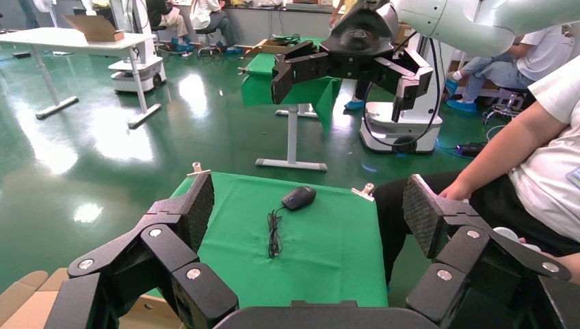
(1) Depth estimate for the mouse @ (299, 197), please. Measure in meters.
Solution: 0.82
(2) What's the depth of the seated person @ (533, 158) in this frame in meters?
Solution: 0.65
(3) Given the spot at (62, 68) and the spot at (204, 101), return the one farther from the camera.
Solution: spot at (62, 68)
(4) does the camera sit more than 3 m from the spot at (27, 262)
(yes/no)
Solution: No.
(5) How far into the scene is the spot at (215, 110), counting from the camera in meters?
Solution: 3.03
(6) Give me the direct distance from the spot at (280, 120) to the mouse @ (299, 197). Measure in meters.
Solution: 2.15
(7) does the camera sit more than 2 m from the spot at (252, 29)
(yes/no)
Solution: Yes.
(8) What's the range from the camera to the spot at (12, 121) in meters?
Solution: 2.61
